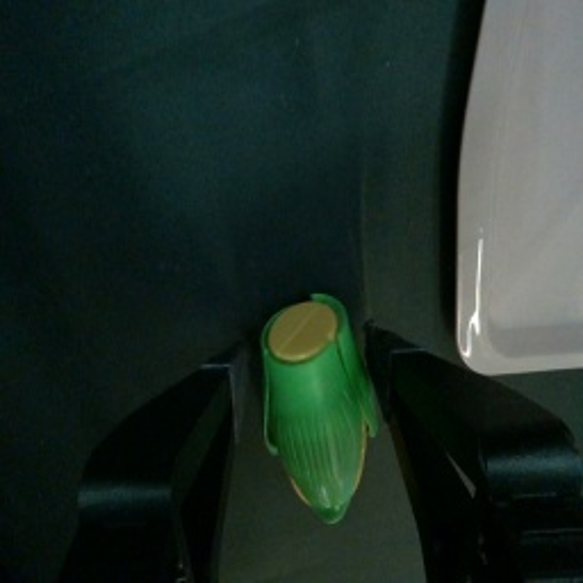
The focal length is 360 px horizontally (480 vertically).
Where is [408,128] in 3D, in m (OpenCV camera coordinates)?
(0.041, -0.044, 0.126)

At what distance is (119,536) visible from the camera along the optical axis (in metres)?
0.07

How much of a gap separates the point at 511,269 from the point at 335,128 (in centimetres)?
8.3

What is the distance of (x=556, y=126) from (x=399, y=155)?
56mm

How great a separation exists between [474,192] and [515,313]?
1.81 inches

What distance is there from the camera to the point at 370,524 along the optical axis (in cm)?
18.8

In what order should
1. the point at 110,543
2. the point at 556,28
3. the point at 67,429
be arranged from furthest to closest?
1. the point at 67,429
2. the point at 556,28
3. the point at 110,543

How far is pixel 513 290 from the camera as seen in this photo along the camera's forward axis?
14.6cm

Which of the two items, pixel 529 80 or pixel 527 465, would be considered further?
pixel 529 80

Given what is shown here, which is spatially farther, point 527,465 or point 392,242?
point 392,242

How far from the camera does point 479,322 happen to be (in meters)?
0.15

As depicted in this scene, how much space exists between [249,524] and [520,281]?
15.7cm

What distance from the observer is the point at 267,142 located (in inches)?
4.98

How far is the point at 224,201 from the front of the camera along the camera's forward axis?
0.13 metres

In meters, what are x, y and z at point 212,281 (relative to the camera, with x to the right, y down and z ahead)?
(-0.032, -0.004, 0.142)

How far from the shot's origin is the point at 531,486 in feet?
0.24

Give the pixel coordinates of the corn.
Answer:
(315,406)

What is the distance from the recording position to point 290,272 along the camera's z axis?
14.1 cm
